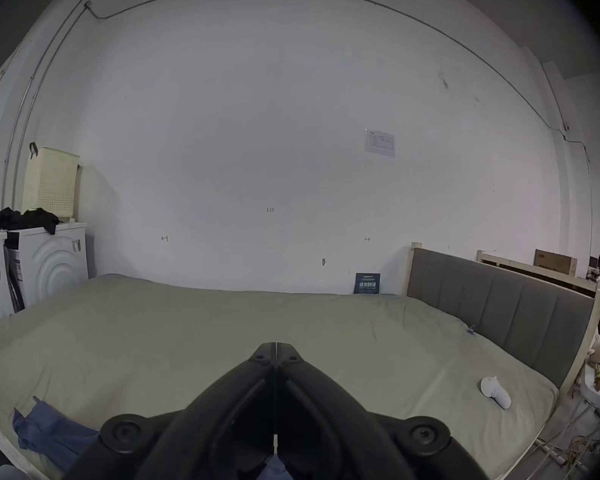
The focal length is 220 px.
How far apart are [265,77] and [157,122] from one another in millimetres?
759

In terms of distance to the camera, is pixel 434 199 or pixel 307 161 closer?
pixel 307 161

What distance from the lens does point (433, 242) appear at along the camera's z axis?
4.572ft

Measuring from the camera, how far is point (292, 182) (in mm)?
1227

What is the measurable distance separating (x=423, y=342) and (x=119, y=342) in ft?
3.47

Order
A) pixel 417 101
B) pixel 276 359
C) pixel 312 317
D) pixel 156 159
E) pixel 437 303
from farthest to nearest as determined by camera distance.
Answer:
1. pixel 417 101
2. pixel 156 159
3. pixel 437 303
4. pixel 312 317
5. pixel 276 359

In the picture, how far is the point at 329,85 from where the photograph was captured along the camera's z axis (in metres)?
1.20

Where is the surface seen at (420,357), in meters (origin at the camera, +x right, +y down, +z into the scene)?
(0.412, 0.380, 0.583)

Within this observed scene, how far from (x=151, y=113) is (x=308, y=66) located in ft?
3.62

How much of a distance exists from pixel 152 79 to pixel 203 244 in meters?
1.30

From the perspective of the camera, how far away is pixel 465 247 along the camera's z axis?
1.46m

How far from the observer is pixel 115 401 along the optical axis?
0.26m

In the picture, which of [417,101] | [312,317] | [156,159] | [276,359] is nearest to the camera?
[276,359]

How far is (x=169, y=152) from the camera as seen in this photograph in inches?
43.38

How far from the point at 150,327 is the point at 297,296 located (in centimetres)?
74.5

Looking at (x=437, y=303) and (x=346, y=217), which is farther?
(x=346, y=217)

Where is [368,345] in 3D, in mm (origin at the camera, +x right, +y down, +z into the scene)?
(246, 361, 671)

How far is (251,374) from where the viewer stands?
7.3cm

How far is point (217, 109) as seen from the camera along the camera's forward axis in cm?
112.3

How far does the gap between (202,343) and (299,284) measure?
75.8cm

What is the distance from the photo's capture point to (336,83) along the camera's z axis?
1.21m

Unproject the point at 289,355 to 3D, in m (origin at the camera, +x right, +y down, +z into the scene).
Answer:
(-0.004, 0.052, 0.089)

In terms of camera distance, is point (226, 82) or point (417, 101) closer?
point (226, 82)
